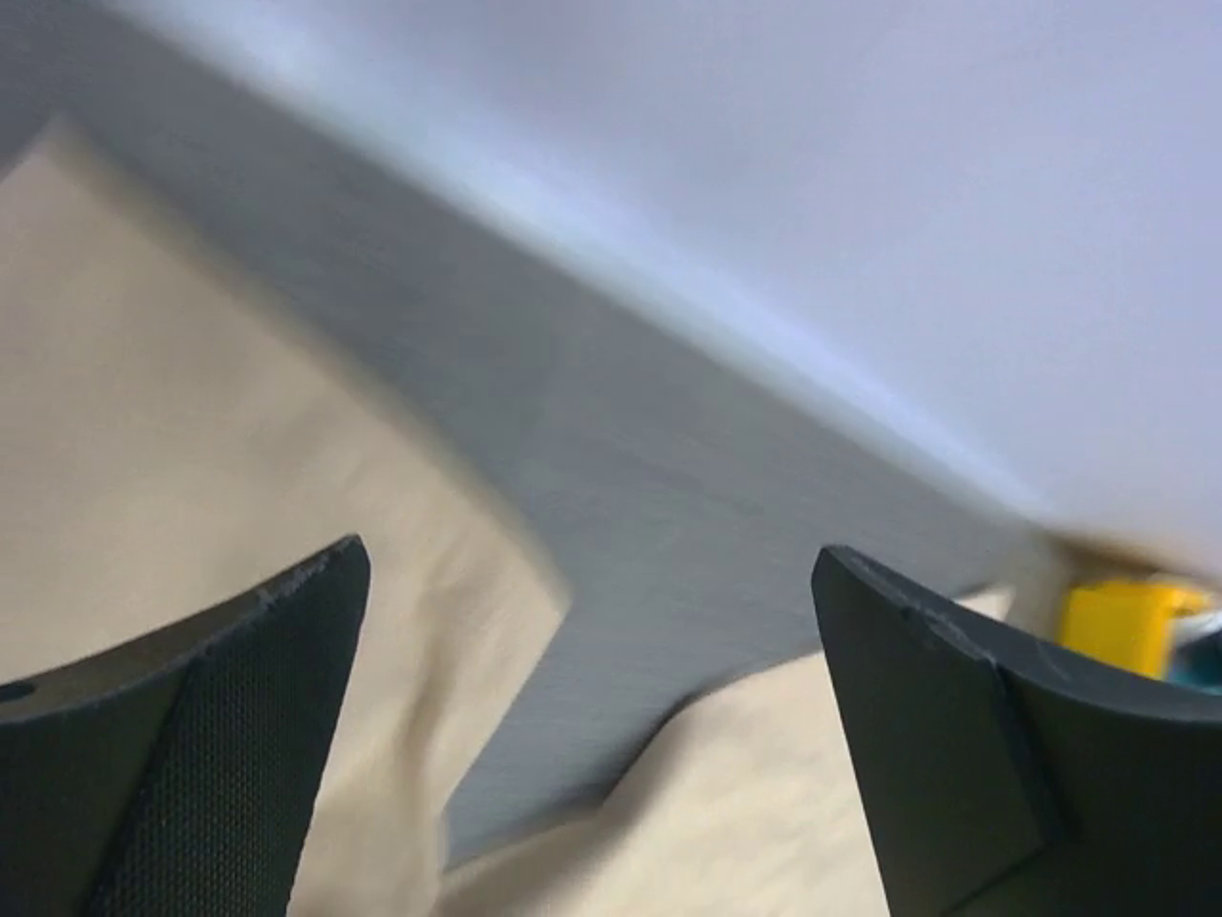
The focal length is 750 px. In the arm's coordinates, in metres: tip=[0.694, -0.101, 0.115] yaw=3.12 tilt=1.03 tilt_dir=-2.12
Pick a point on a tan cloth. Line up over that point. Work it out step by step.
Tan cloth: pixel (193, 447)
Where the gripper would land: (413, 518)
Error right in the picture ~ -0.054 m
Error up in the picture ~ 0.021 m
Picture right, in the arm's axes = (cos(yaw), sin(yaw)) = (cos(3.12), sin(3.12)) = (-1.000, 0.022)
Picture up, in the arm's axes = (-sin(yaw), cos(yaw)) = (-0.022, -1.000)
Move = error right * picture right + error up * picture up = -0.054 * (-1.000, 0.022) + 0.021 * (-0.022, -1.000) = (0.054, -0.022) m
Target = tip + move = (0.694, -0.101) + (0.054, -0.022) = (0.748, -0.123) m
Distance to move = sqrt(0.054**2 + (-0.022)**2) = 0.058 m
Already lined up (within 0.02 m)? 0.058 >= 0.02, so no
